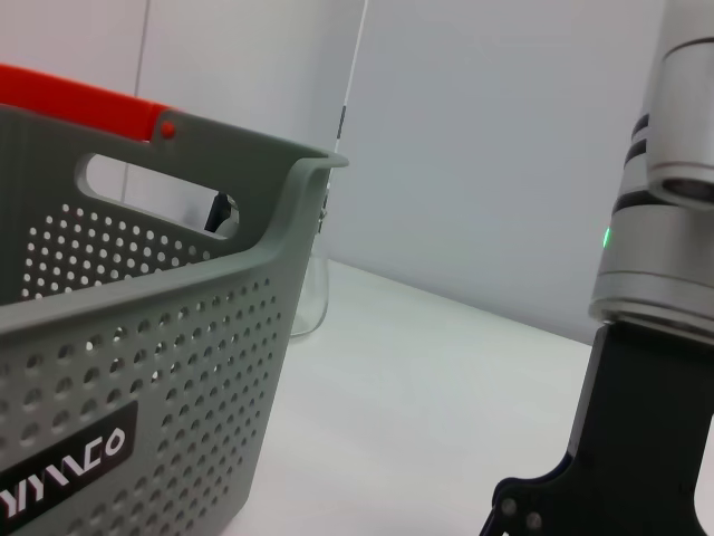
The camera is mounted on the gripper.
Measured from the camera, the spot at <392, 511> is 381 mm away.
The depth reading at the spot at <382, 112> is 850 mm.
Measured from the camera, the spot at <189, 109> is 610 mm away.
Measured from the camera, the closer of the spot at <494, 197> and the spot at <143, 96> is the spot at <143, 96>.
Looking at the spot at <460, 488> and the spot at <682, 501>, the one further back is the spot at <460, 488>.
